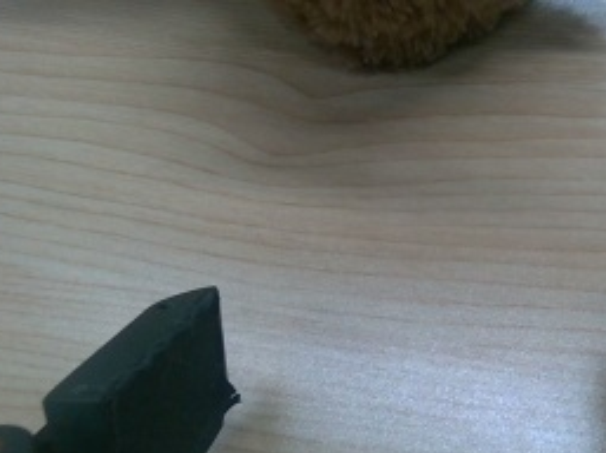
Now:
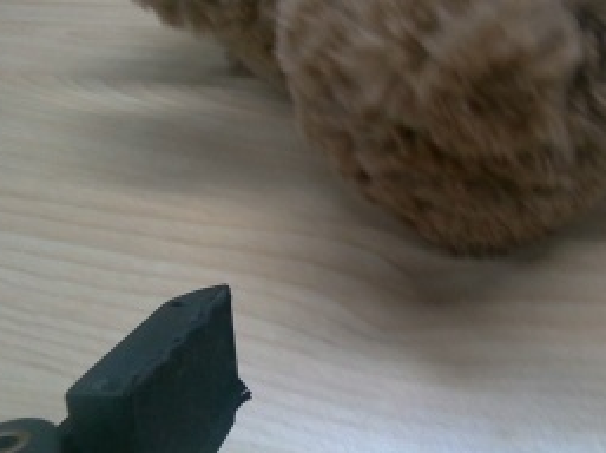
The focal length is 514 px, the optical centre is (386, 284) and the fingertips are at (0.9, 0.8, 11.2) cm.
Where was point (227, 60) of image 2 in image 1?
out of view
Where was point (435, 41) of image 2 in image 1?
out of view
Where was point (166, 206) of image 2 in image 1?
[21, 38]
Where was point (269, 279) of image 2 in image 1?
[142, 109]
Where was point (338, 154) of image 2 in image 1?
out of view
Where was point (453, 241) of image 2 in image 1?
[366, 57]
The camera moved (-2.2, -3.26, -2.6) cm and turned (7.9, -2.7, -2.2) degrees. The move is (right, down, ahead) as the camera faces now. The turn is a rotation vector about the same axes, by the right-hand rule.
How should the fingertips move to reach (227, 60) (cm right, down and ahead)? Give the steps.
In image 1: out of view, so can't triangulate
Estimated depth ≈ 30.8 cm
Right of the camera ≈ -9.6 cm
Down from the camera ≈ -13.6 cm
From the fingertips = (right, down, depth) - fingertips = (-9.6, -13.6, 30.8) - (0.9, 0.8, 11.2) = (-10.5, -14.4, 19.6) cm
Would closing now pinch that exact spot? no
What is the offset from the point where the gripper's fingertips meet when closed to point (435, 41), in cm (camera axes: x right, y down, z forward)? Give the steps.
In image 1: out of view, so can't triangulate
Estimated depth ≈ 12.1 cm
Right of the camera = (x - centre x) × depth / focal length = (435 - 386) × 12.1 / 514 = 1.2 cm
Down from the camera = (y - centre y) × depth / focal length = (41 - 284) × 12.1 / 514 = -5.7 cm
From the fingertips = (right, down, depth) - fingertips = (1.2, -5.7, 12.1) - (0.9, 0.8, 11.2) = (0.3, -6.5, 0.9) cm
Would closing now pinch that exact spot? no
